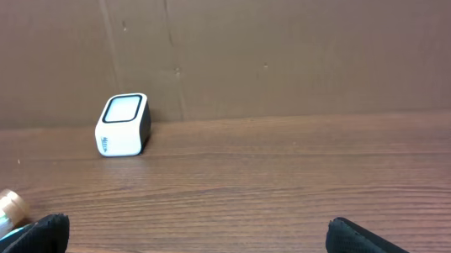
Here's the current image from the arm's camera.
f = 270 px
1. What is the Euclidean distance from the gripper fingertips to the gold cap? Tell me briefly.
The gold cap lies roughly 362 mm from the fingertips.
